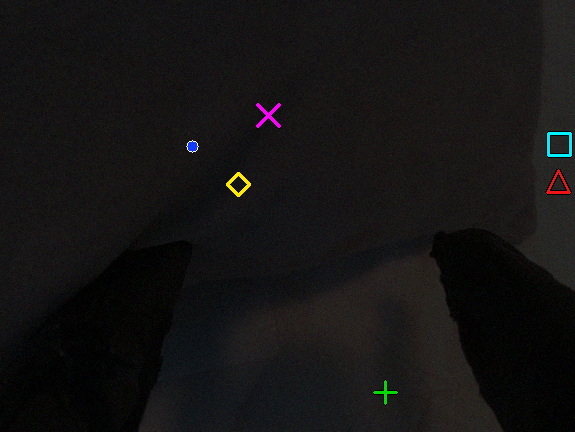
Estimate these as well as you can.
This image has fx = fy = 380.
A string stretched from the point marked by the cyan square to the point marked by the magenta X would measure 232 mm.
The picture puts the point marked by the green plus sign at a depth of 167 mm.
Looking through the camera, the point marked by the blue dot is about 69 mm away.
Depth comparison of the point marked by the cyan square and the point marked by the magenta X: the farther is the point marked by the cyan square.
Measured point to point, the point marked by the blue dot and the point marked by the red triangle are 232 mm apart.
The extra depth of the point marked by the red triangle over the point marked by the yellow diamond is 136 mm.
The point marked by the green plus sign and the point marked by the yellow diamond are 132 mm apart.
